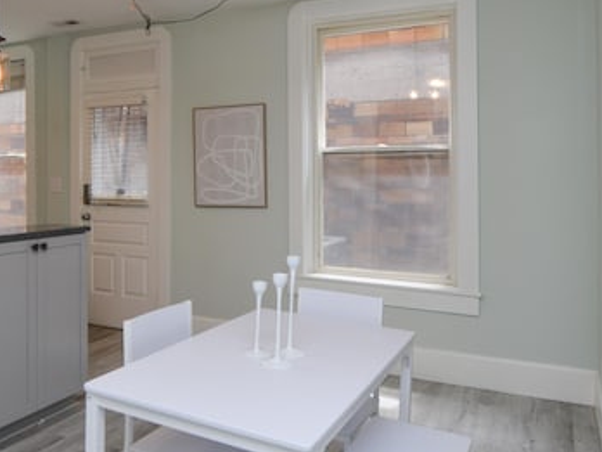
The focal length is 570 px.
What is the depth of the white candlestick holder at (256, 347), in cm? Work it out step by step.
Endpoints: (260, 279), (254, 358)
True span: about 26.9 cm
Span in the image = sqrt((260 - 254)^2 + (358 - 279)^2) = 79 px
Distance = focal length * true span / span in the image = 570 * 26.9 / 79 = 194.1 cm
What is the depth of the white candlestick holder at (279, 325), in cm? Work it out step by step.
Endpoints: (281, 272), (275, 366)
True span: about 30.7 cm
Span in the image = sqrt((281 - 275)^2 + (366 - 272)^2) = 94 px
Distance = focal length * true span / span in the image = 570 * 30.7 / 94 = 186.2 cm
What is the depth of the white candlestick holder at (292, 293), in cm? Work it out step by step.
Endpoints: (293, 254), (293, 358)
True span: about 35.4 cm
Span in the image = 358 - 254 = 104 px
Distance = focal length * true span / span in the image = 570 * 35.4 / 104 = 194.0 cm
